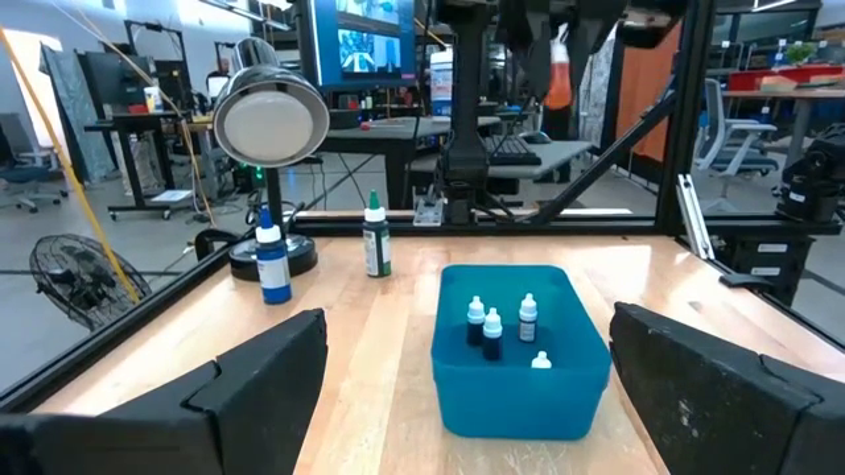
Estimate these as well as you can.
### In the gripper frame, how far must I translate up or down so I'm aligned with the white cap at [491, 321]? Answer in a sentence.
The TCP, moving up or down in gripper coordinates to center on the white cap at [491, 321], needs to go 15.3 cm down.

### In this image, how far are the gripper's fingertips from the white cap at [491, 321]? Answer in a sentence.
The white cap at [491, 321] lies roughly 30.4 cm from the fingertips.

